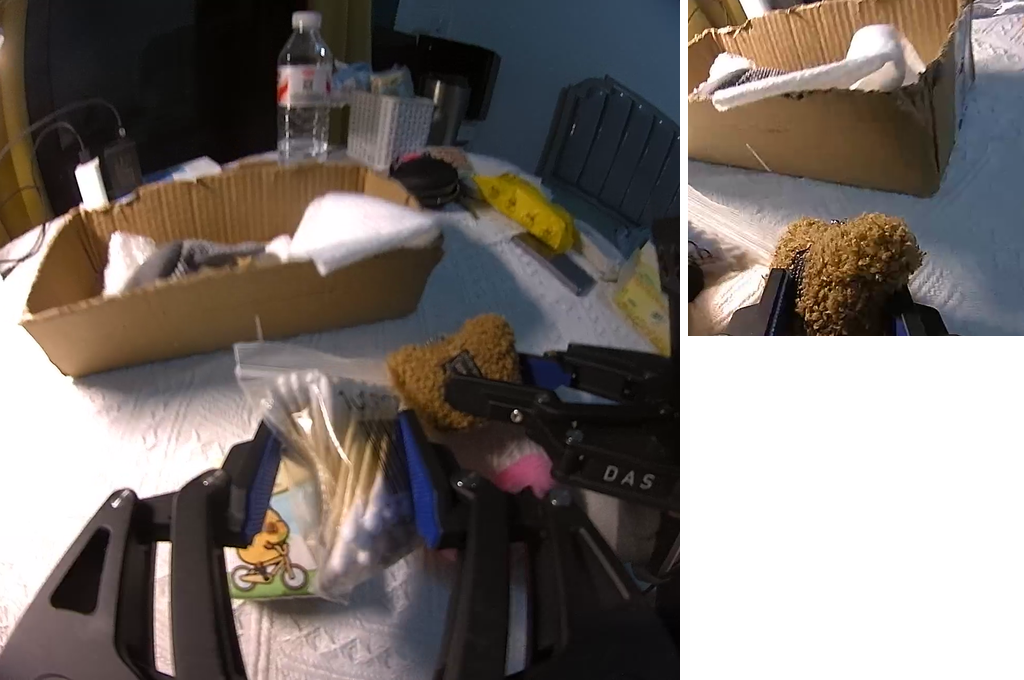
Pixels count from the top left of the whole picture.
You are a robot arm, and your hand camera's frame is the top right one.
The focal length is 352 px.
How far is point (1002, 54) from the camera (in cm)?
24.4
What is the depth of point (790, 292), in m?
0.107
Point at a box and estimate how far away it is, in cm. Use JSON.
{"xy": [817, 132], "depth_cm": 16.6}
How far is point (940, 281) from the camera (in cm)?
13.8
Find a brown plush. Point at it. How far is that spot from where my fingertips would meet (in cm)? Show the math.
Where the fingertips would meet: at (837, 281), depth ~ 12.9 cm
Brown plush: at (848, 269), depth ~ 9.7 cm
Ahead = object depth - fingertip depth = 9.7 - 12.9 = -3.2 cm
Right of the fingertips ~ 0.3 cm
Down from the fingertips ~ -1.3 cm
Distance = sqrt(ahead**2 + right**2 + down**2) = sqrt((-3.2)**2 + 0.3**2 + (-1.3)**2) = 3.5 cm
